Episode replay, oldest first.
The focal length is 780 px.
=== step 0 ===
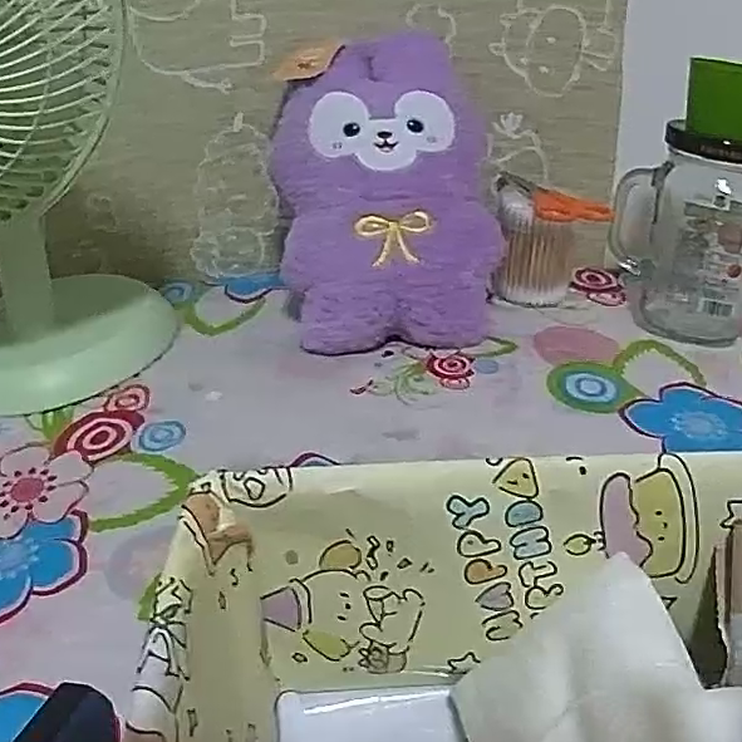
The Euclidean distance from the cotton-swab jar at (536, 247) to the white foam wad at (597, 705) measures 387 mm.
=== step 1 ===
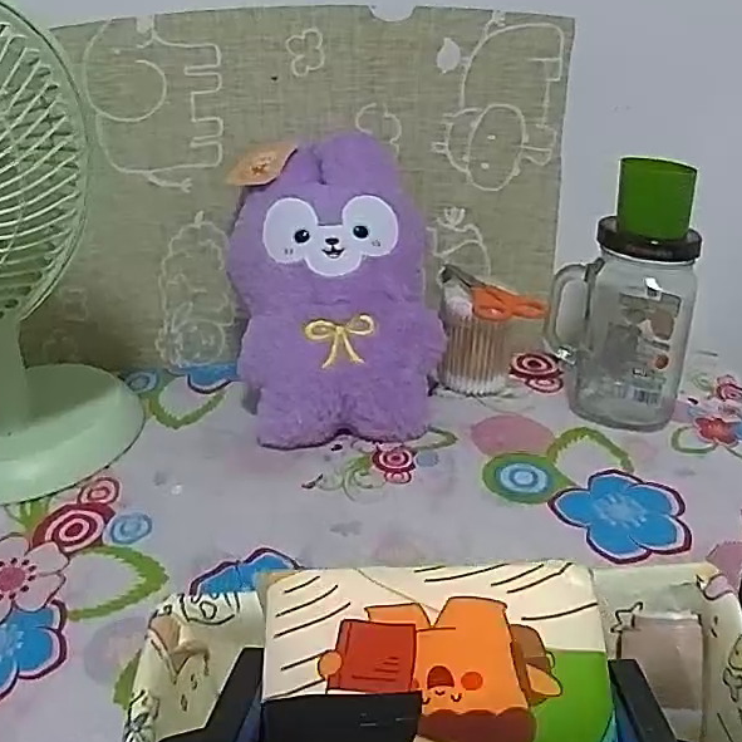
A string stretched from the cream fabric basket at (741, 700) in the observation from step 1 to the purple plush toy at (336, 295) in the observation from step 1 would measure 350 mm.
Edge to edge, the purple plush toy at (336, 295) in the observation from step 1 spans 125 mm.
